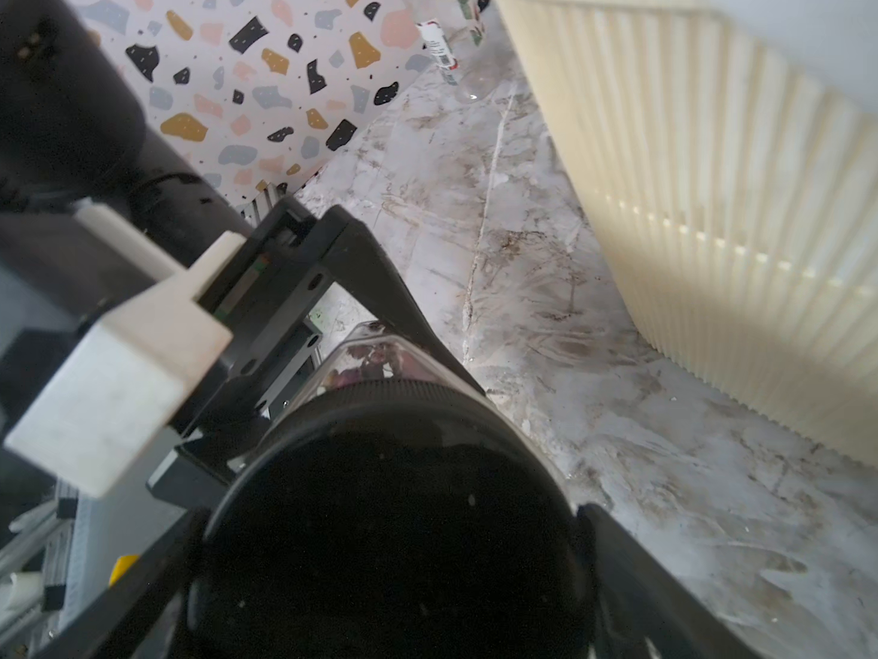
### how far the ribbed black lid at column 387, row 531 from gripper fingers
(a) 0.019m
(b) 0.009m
a

